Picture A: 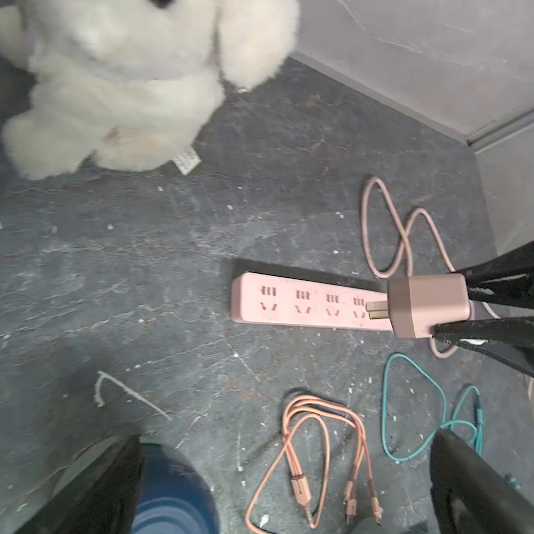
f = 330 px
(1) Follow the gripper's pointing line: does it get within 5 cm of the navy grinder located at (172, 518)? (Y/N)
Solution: N.
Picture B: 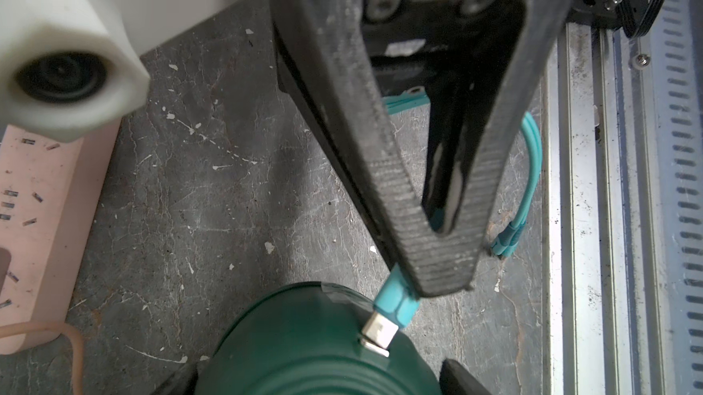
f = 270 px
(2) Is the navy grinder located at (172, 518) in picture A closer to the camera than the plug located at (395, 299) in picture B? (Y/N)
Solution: N.
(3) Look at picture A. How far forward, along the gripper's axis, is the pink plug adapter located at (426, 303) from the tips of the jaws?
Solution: Around 10.5 cm.
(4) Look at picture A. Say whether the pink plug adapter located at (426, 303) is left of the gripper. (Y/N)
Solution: N.
